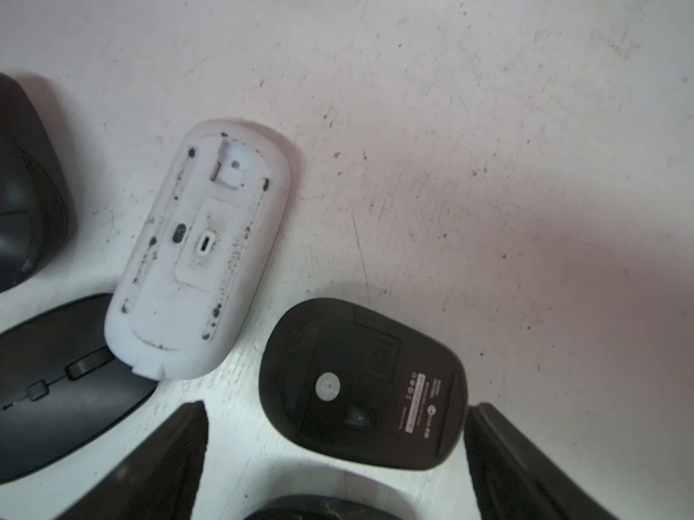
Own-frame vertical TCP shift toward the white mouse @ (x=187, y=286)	Up.
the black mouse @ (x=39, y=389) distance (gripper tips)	14.2 cm.
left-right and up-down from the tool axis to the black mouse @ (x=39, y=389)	13.6 cm to the left and 2.5 cm down.
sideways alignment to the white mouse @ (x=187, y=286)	7.0 cm to the left.
